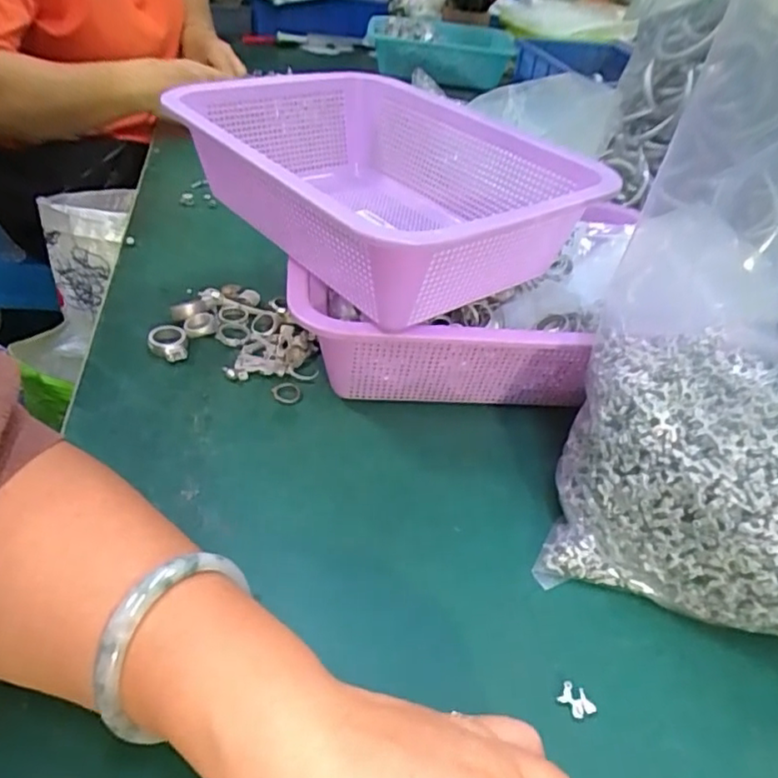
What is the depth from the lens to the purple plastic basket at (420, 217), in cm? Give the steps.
Opposite edges: (162, 95), (554, 261)
Real span across the line of sight: about 28.1 cm
Span in the image = sqrt((554 - 162)^2 + (261 - 95)^2) = 426 px
Focal length: about 610 px
Distance from the camera = focal length * real span / span in the image = 610 * 28.1 / 426 = 40.2 cm
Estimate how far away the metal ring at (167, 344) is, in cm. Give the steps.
Opposite edges: (147, 343), (188, 343)
Real span across the line of sight: about 2.9 cm
Span in the image = 188 - 147 = 41 px
Distance from the camera = focal length * real span / span in the image = 610 * 2.9 / 41 = 43.1 cm
